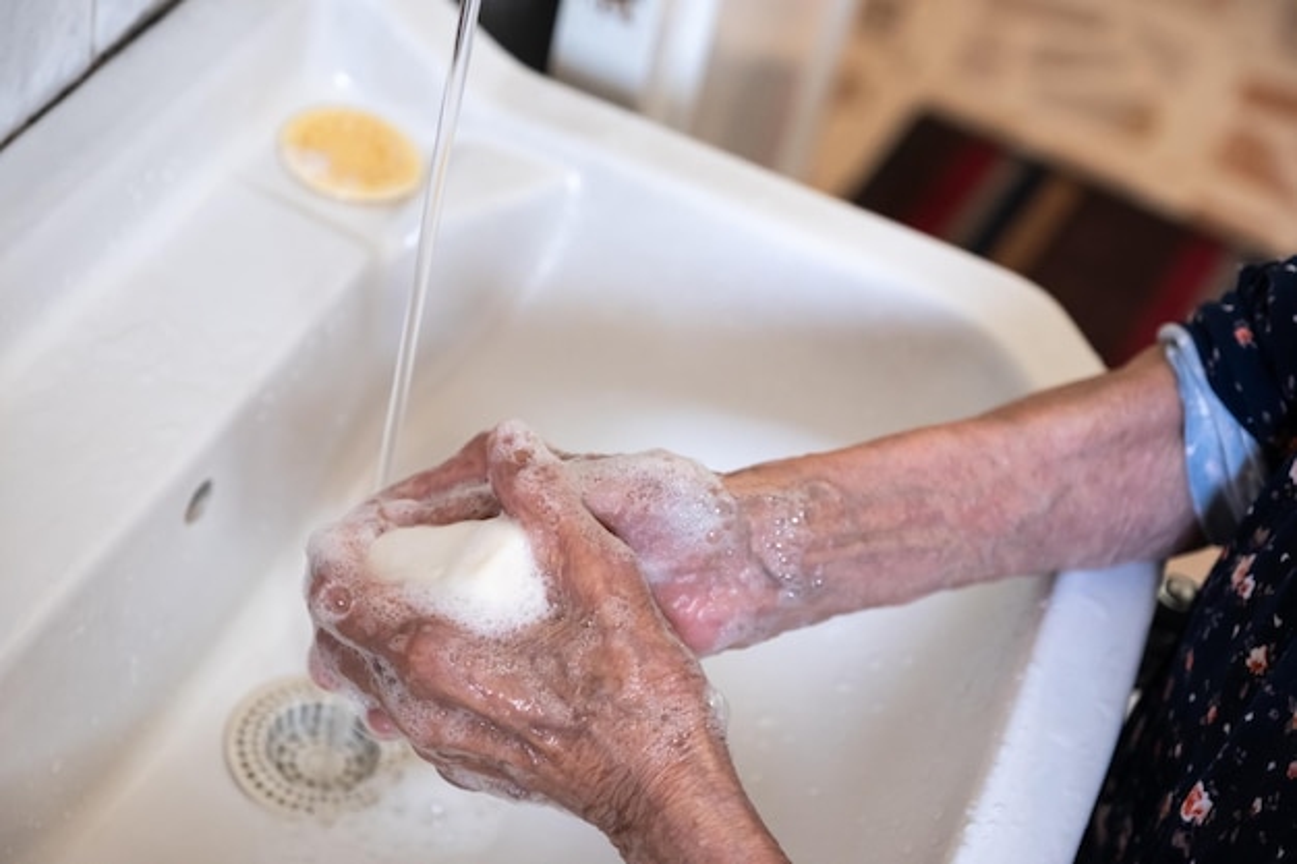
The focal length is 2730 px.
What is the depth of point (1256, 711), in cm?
110.5
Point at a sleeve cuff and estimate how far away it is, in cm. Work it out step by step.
Location: (1213, 444)
Edges: (1175, 324), (1231, 535)
Apparent span = √((1231 − 1175)² + (535 − 324)²) = 218 px
True span ≈ 9.6 cm
Distance = focal length × true span ÷ apparent span = 2730 × 9.6 ÷ 218 = 120.2 cm
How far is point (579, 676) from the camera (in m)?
1.037
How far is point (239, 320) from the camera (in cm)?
117.8
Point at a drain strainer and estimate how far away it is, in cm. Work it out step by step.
Location: (307, 751)
Edges: (226, 726), (390, 773)
Apparent span = √((390 − 226)² + (773 − 726)²) = 171 px
True span ≈ 7.4 cm
Distance = focal length × true span ÷ apparent span = 2730 × 7.4 ÷ 171 = 118.1 cm
